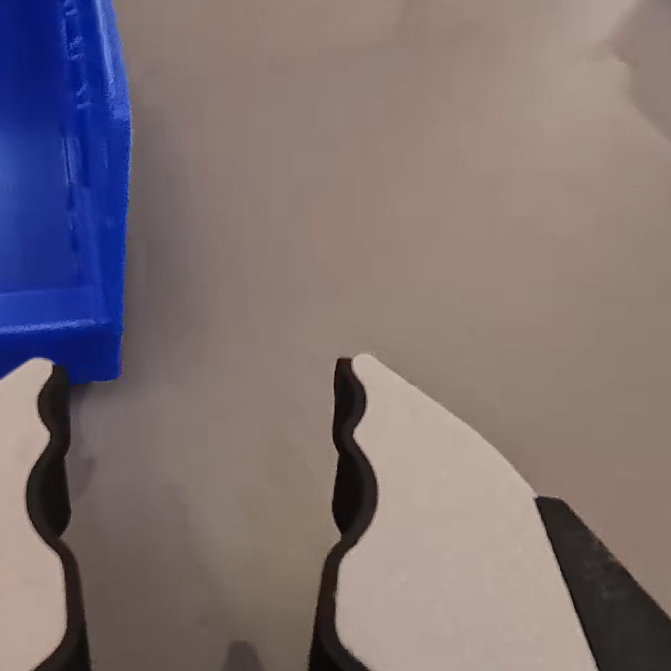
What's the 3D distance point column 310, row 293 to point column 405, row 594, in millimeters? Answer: Roughly 193 mm.
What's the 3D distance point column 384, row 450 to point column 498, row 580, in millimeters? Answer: Roughly 26 mm.
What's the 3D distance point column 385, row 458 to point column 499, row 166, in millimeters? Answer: Roughly 261 mm.
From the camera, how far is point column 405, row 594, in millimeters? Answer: About 77 mm.
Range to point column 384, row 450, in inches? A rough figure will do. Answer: Around 4 in.
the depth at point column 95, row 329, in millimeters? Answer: 170 mm.
